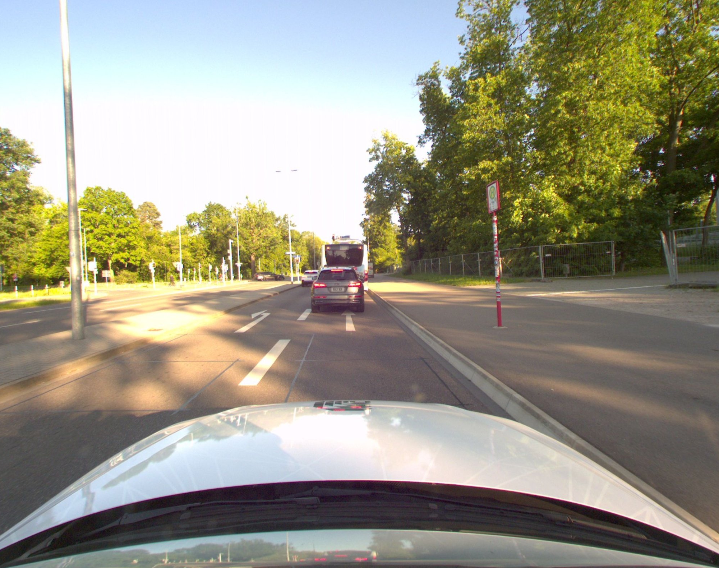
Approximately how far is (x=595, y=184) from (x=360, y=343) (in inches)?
892

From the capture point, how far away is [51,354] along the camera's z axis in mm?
5620

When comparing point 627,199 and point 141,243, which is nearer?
point 627,199

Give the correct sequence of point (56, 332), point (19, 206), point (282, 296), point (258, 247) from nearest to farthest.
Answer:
1. point (56, 332)
2. point (282, 296)
3. point (19, 206)
4. point (258, 247)

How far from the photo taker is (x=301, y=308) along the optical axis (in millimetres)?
13793

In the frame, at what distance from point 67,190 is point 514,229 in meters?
23.8

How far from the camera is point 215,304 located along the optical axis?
1412 centimetres

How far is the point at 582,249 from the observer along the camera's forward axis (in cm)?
2006

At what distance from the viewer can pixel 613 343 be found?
5.75 metres

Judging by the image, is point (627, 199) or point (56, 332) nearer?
point (56, 332)

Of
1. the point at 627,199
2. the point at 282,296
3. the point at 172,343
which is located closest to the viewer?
the point at 172,343

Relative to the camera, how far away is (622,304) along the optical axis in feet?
31.6

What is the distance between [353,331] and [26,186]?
41.1 meters

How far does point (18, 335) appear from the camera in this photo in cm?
826

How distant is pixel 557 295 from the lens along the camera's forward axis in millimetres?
12633

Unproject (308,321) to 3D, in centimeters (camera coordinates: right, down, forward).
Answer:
(-151, 107, 1022)

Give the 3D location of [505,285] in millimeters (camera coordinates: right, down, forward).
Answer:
(7734, 32, 19207)

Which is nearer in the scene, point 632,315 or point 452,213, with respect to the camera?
point 632,315

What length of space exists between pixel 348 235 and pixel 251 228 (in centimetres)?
3748

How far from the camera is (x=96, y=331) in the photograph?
309 inches

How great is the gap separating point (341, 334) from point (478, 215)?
28725 millimetres

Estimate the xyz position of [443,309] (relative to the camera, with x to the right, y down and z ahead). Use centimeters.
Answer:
(252, 75, 1084)

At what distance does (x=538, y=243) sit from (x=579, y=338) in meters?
17.8
